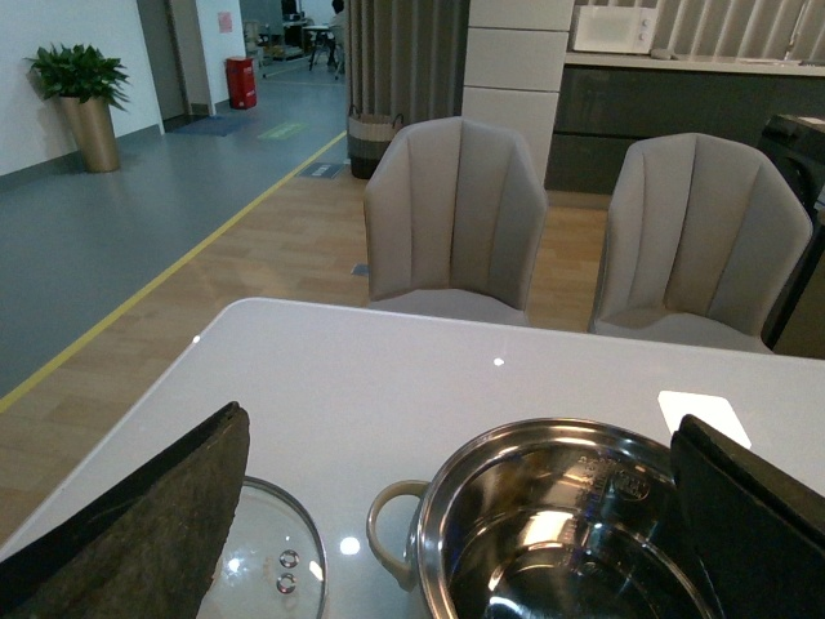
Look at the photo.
The pot @ [556, 529] sits 37.3 centimetres from the gripper's fingertips.
